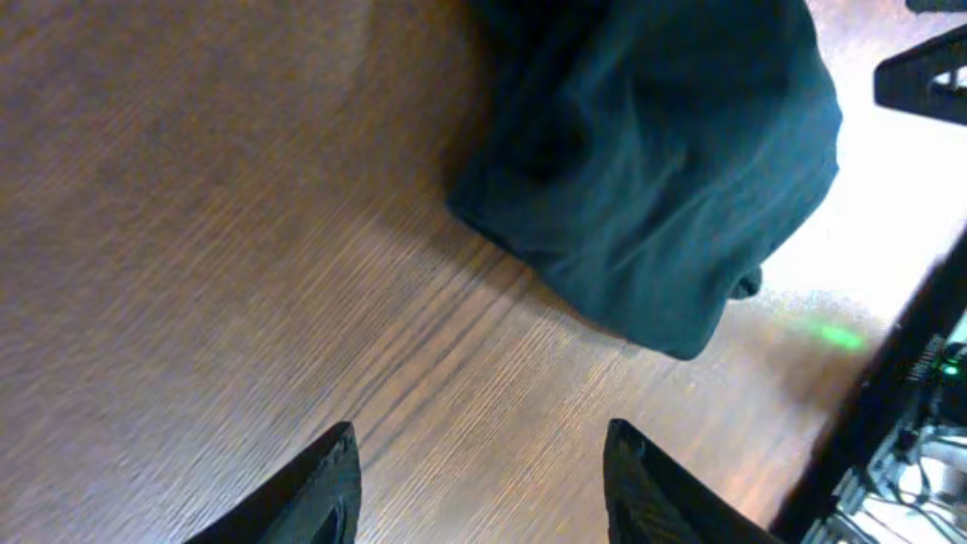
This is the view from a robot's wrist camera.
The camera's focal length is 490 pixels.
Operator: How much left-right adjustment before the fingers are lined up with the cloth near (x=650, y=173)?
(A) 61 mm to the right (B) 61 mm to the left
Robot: (A) 61 mm to the right
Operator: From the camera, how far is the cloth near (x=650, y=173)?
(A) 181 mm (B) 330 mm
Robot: (A) 181 mm
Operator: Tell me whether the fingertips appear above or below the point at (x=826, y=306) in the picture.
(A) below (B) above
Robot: (A) below
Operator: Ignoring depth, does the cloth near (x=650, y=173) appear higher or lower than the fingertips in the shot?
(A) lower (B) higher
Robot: (B) higher
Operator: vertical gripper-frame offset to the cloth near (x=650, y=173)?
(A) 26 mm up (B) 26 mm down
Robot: (A) 26 mm up
